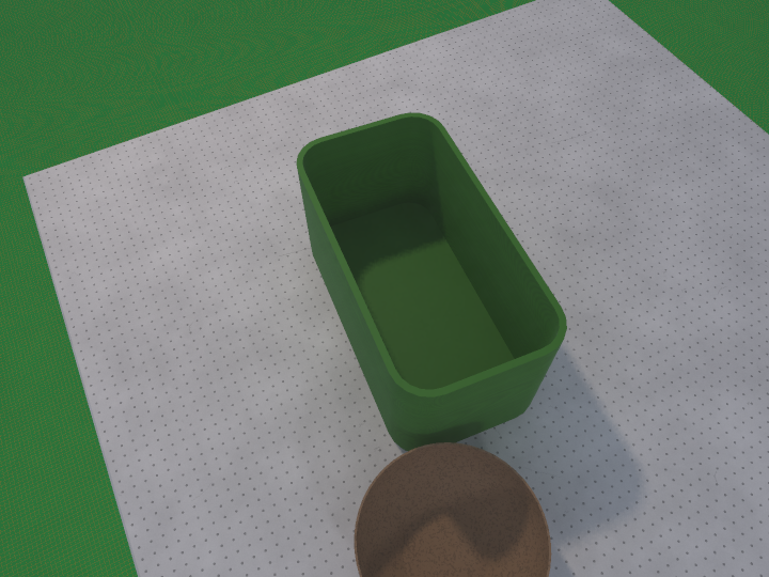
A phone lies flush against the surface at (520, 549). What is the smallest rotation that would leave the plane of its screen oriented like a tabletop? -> 48 degrees
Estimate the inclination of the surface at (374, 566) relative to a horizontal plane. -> 52 degrees
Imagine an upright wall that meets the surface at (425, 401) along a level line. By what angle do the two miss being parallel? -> 2 degrees
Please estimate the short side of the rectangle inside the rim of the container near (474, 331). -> 4.4 inches
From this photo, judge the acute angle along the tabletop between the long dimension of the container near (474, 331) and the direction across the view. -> 68 degrees
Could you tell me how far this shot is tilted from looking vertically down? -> 32 degrees
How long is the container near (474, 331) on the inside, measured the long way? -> 8.8 inches
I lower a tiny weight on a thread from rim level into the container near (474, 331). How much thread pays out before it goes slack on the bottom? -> 4.2 inches
